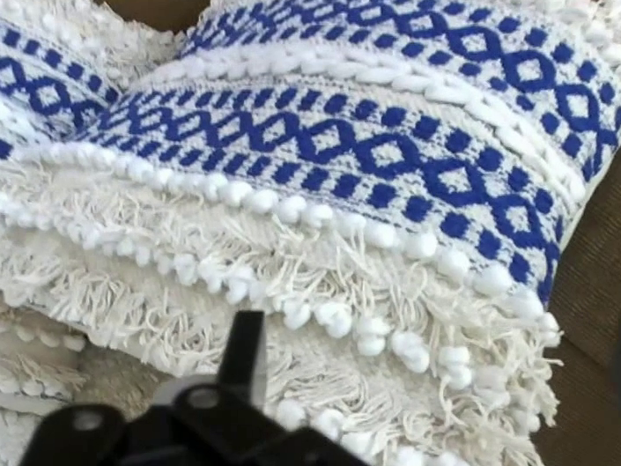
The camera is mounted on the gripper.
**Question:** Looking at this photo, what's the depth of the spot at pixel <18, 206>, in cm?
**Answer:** The estimated depth of the spot at pixel <18, 206> from the camera is 45.2 cm.

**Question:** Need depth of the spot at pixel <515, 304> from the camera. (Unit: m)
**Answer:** The spot at pixel <515, 304> lies at roughly 0.316 m from the camera.

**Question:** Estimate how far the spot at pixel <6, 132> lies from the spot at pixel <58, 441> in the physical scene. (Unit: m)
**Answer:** Between the spot at pixel <58, 441> and the spot at pixel <6, 132>, the distance is 0.553 m.

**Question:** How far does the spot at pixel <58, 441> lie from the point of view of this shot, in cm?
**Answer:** The spot at pixel <58, 441> appears at a camera distance of 10.0 cm.

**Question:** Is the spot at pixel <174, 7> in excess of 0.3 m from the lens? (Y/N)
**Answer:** Y.

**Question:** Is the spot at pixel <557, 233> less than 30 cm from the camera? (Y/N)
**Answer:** N.

